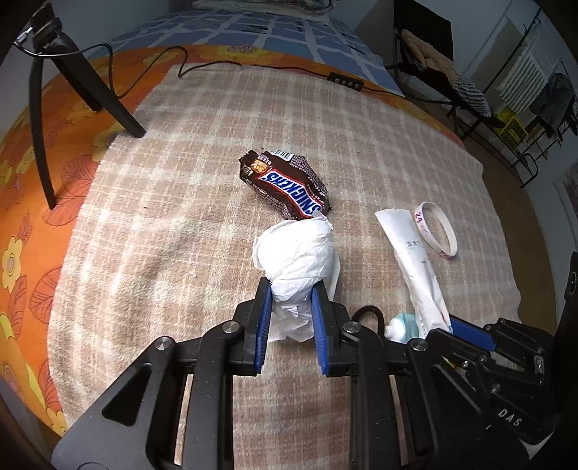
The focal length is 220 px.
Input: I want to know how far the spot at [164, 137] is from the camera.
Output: 0.183 m
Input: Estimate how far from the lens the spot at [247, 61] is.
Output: 0.301 m
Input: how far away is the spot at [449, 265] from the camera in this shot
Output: 0.209 m
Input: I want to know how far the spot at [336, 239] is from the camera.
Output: 0.182 m
